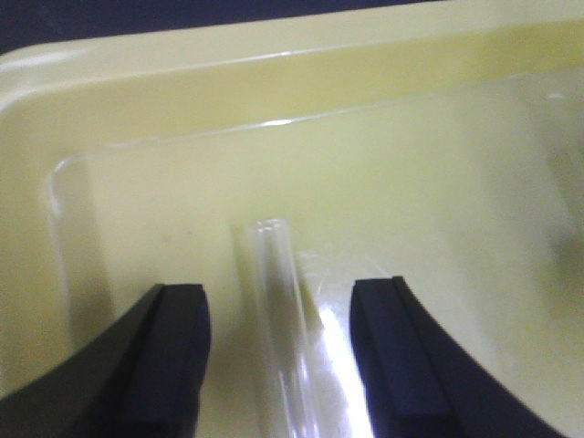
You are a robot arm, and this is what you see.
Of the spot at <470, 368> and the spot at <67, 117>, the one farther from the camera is the spot at <67, 117>.
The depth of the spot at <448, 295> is 178 millimeters.
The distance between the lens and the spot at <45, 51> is 142 millimeters.
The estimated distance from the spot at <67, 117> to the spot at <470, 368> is 137 millimeters.
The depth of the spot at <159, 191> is 169 millimeters.
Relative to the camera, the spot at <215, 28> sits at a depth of 155 millimeters.
